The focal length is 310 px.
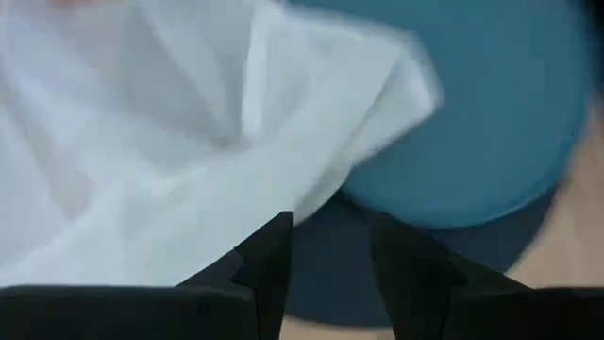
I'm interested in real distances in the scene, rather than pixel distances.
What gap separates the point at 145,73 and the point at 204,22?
59 mm

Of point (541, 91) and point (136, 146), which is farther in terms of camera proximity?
point (541, 91)

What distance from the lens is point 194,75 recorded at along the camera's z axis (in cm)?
22.2

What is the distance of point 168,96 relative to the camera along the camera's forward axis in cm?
22.2

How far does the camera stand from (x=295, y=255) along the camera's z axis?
0.23 metres

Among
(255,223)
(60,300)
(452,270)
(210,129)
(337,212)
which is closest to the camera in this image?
(60,300)

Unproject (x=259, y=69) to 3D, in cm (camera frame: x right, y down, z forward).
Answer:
(-3.1, -7.0, 20.6)

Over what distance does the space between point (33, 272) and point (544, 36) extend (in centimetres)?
43.9

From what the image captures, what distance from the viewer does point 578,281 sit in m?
0.26

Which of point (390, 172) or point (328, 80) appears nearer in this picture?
point (328, 80)

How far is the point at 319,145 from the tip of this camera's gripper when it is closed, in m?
0.09

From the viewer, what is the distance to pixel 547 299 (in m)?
0.04

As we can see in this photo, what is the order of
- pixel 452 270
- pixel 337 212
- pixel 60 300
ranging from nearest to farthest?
pixel 60 300, pixel 452 270, pixel 337 212

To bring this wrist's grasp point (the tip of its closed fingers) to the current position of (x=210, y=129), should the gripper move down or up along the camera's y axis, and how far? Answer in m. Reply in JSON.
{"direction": "up", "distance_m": 0.049}

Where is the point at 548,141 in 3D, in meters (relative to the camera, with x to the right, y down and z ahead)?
(0.205, -0.027, 0.254)

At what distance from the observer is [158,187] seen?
7.85 inches

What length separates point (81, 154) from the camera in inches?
8.77

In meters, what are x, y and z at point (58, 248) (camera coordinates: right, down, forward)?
(-0.174, 0.054, 0.214)

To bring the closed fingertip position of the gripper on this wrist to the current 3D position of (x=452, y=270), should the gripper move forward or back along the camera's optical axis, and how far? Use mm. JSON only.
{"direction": "back", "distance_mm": 46}

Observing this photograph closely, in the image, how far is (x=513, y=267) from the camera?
25.3 cm

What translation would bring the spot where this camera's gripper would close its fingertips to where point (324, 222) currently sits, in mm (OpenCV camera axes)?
(5, 19, 127)

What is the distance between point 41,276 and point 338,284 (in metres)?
0.21

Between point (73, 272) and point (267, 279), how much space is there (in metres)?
0.21

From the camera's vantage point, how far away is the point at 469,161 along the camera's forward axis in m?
0.25

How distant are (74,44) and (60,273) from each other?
0.548 feet

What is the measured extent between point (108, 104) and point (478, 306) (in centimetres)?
26.0

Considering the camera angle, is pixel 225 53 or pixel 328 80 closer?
pixel 328 80
